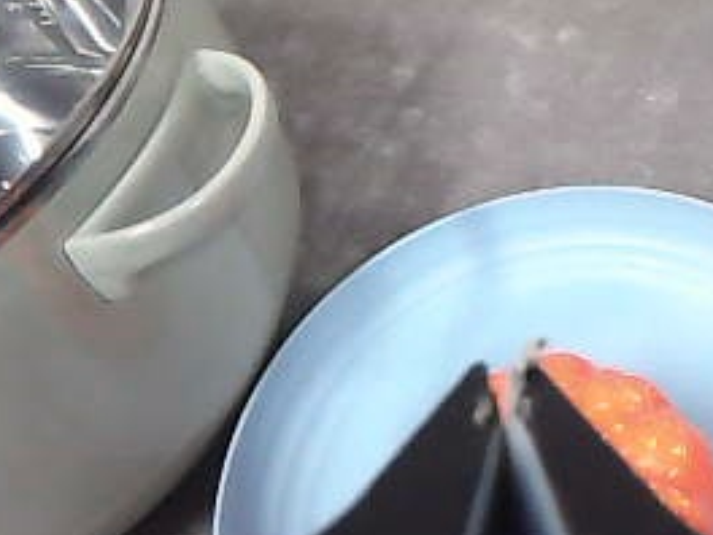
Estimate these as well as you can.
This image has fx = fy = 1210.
From where the picture was taken, the spot at pixel (76, 455) is about 34.6 centimeters away.
The camera sees the spot at pixel (320, 93) at a depth of 50.1 centimeters.
Relative to the camera, the spot at pixel (155, 225) sits at a depth of 30.7 centimeters.
The estimated depth of the spot at pixel (90, 187) from the camera is 31.7 centimeters.
Of the two, the spot at pixel (176, 258) and the spot at pixel (538, 98), the one nearest the camera is the spot at pixel (176, 258).
The spot at pixel (627, 509) lies at roughly 9.6 centimeters from the camera.
